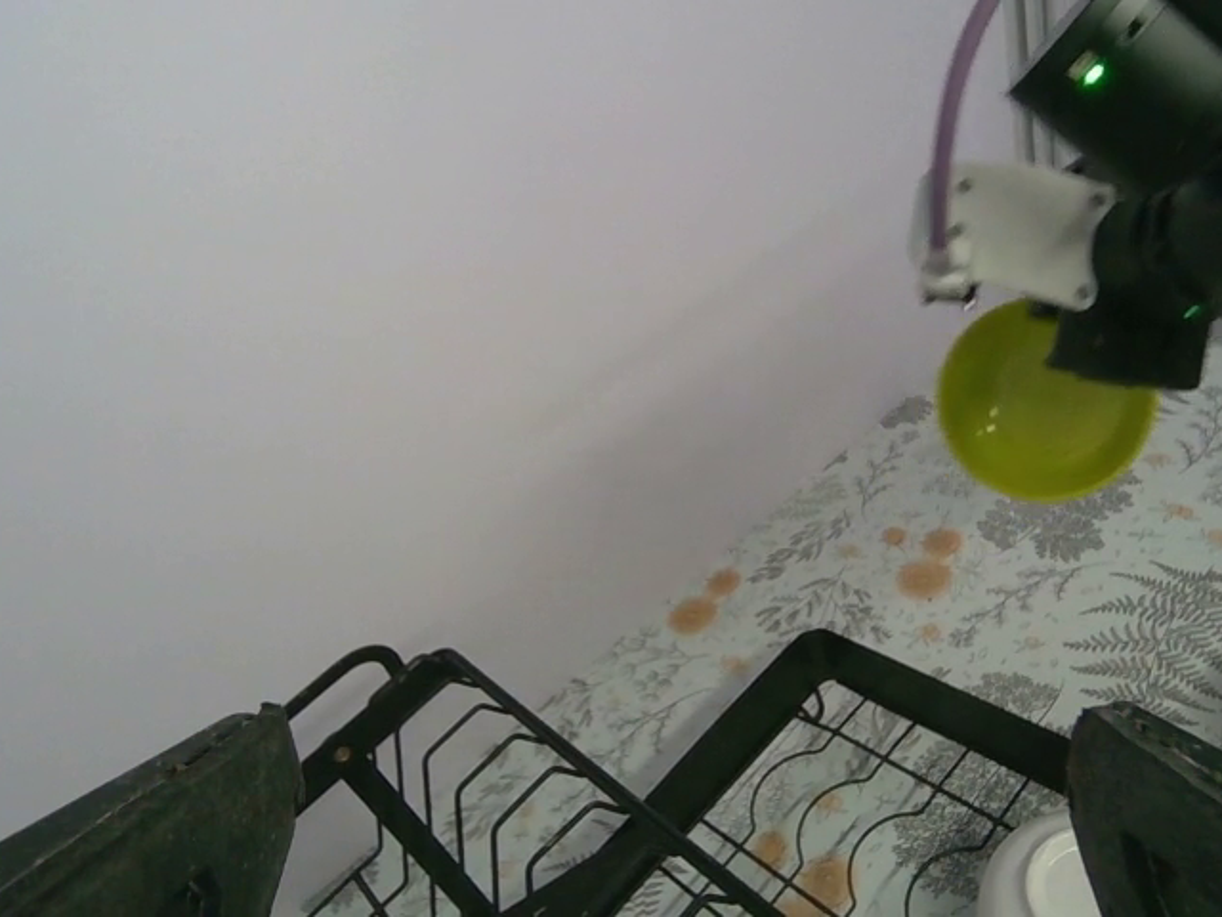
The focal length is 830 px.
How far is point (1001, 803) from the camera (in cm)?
46.3
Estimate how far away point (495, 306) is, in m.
0.515
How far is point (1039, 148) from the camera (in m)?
0.811
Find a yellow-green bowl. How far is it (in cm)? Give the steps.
Location: (1043, 428)
Edge pixels: (949, 354), (1120, 473)
Size in the image = sqrt((1120 - 949)**2 + (473 - 354)**2) = 208 px
Actual size ~ 10.2 cm
Distance from the camera = focal length * actual size / size in the image = 830 * 10.2 / 208 = 40.7 cm
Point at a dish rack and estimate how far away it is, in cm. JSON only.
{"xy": [520, 835], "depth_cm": 54.3}
